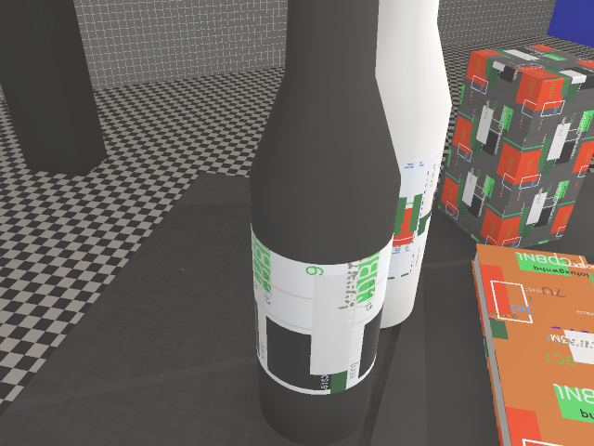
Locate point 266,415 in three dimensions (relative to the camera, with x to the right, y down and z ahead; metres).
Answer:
(-0.016, 0.100, 0.256)

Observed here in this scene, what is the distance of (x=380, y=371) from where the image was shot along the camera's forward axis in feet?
0.943

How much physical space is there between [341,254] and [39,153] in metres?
2.048

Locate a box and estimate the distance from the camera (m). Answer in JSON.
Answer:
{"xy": [520, 145], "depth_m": 0.329}

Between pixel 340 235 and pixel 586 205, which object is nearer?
pixel 340 235

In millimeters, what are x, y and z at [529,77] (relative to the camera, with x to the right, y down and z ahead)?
(146, -91, 312)

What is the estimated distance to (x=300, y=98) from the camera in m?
0.166

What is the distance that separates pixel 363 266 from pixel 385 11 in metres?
0.120

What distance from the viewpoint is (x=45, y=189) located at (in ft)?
6.134

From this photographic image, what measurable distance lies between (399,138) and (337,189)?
85mm

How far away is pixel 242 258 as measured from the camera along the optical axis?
0.374 metres

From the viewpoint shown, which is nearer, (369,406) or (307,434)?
(307,434)

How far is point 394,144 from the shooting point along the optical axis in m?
0.243

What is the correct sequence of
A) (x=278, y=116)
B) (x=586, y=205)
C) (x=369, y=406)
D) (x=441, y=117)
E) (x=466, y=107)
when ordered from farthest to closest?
(x=586, y=205) > (x=466, y=107) > (x=369, y=406) > (x=441, y=117) > (x=278, y=116)

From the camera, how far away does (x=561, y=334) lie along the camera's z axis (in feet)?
0.939

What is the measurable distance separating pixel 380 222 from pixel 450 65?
3.445 metres

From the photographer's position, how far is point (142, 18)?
8.977ft

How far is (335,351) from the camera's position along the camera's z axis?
0.693ft
